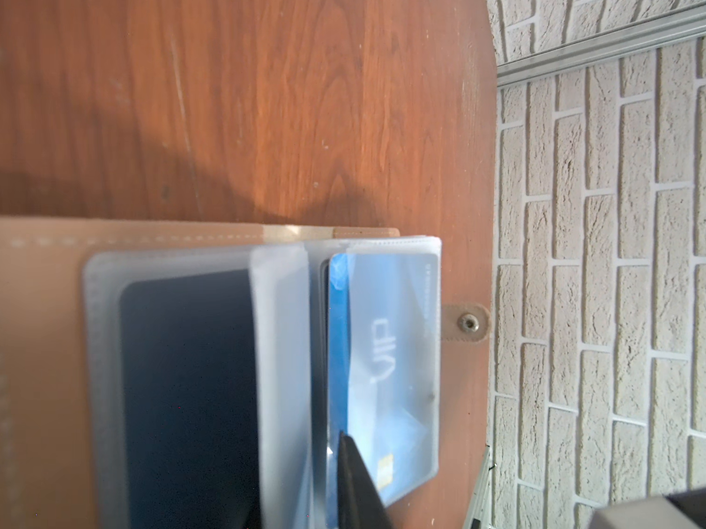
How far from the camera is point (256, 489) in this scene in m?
0.074

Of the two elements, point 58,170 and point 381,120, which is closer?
point 58,170

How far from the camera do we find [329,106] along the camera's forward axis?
12.7 cm

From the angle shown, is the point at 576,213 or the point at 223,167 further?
the point at 576,213

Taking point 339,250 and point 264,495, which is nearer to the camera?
point 264,495

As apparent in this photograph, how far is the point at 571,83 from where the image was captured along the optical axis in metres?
0.663

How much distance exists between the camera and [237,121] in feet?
0.279

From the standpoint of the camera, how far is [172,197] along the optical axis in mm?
68

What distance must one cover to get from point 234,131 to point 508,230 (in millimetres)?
713

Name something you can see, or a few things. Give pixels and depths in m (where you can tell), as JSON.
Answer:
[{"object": "tan leather card holder", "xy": [32, 349]}, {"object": "sleeved blue credit card", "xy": [386, 359], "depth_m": 0.118}]

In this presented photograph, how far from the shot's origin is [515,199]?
0.699m

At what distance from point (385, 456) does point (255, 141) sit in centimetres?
11.1

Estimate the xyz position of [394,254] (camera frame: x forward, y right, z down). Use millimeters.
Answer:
(123, 15, -3)

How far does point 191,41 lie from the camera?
73 millimetres

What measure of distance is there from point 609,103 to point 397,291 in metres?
0.739

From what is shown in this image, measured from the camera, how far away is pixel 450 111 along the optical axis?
1.017ft

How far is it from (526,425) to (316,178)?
749 millimetres

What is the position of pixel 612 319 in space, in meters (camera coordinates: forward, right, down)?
(0.623, 0.462, 0.094)
